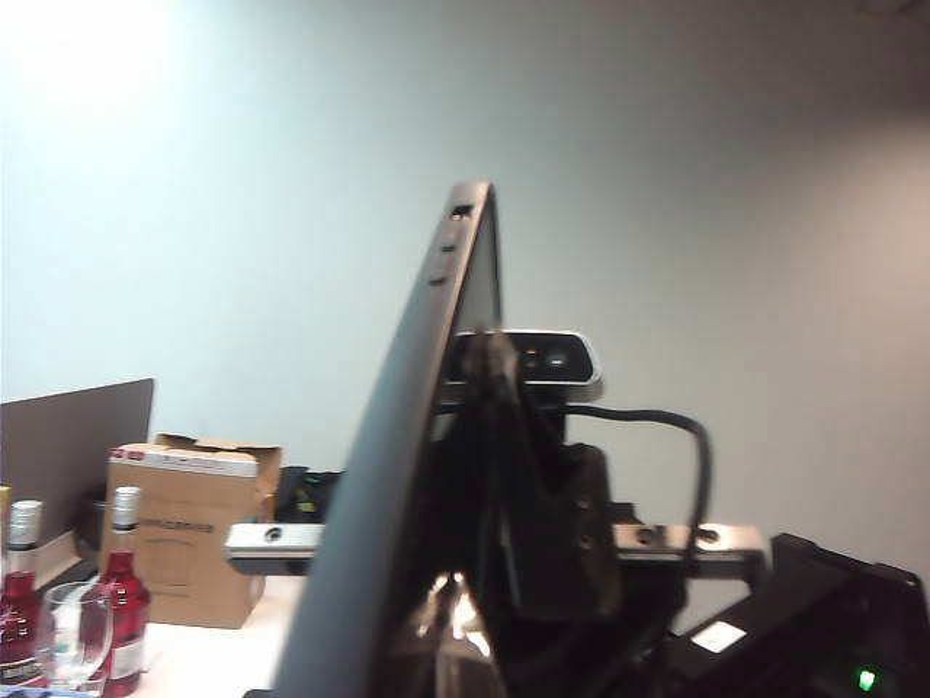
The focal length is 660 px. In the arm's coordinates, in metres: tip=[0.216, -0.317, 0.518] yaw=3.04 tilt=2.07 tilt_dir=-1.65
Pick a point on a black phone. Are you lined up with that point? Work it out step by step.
Black phone: at (413, 422)
Going straight down, the gripper lands at: (413, 614)
Error right in the image ≈ -0.002 m
Error up in the image ≈ -0.001 m
Image right, in the arm's axes = (cos(yaw), sin(yaw)) = (cos(3.04), sin(3.04)) = (-0.995, 0.101)
Image up, in the arm's axes = (-sin(yaw), cos(yaw)) = (-0.101, -0.995)
Move = error right × image right + error up × image up = -0.002 × (-0.995, 0.101) + (-0.001) × (-0.101, -0.995) = (0.002, 0.001) m
Goal = tip + move = (0.216, -0.317) + (0.002, 0.001) = (0.218, -0.316) m
Distance to move = √(0.002² + 0.001²) = 0.002 m
Lined up (within 0.02 m)? 0.002 < 0.02, so yes
